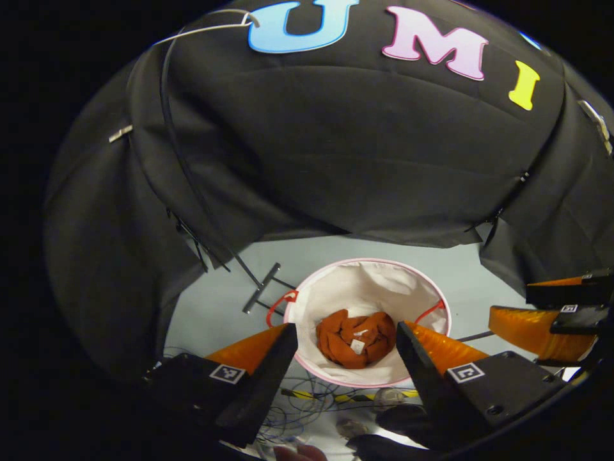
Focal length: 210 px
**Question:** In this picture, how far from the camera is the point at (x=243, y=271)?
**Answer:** 112.3 centimeters

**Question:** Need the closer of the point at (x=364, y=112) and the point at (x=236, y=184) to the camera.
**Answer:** the point at (x=364, y=112)

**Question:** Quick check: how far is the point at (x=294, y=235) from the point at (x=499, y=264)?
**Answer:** 126.5 centimeters

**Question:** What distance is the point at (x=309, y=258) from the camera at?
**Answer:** 113.3 centimeters

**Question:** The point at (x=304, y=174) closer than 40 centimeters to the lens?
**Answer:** no

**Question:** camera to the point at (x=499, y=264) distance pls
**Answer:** 78.4 centimeters

